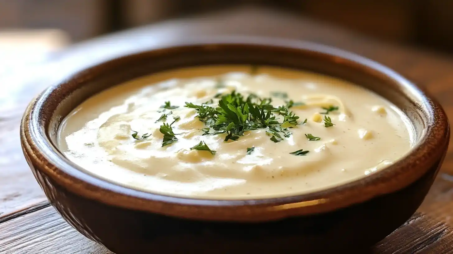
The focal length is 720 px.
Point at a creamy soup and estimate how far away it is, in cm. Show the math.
Location: (235, 134)
Edge pixels: (61, 134), (412, 131)
Apparent span = √((412 - 61)² + (134 - 131)²) = 351 px
Physical span ≈ 13.9 cm
Distance = focal length · physical span / apparent span = 720 · 13.9 / 351 = 28.5 cm
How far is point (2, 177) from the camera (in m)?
0.30
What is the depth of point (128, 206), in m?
0.22
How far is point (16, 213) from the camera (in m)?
0.28
